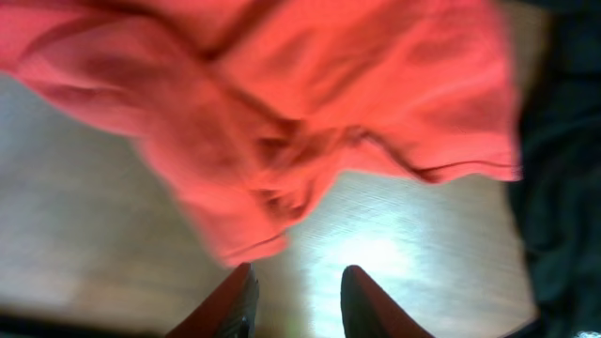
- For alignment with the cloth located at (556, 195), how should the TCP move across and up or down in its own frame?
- 0.219m right, 0.057m down
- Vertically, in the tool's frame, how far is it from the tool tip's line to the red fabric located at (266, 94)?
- 0.029m up
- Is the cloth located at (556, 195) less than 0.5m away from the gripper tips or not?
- Yes
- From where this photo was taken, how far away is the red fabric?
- 0.218m
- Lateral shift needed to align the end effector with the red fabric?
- 0.024m left
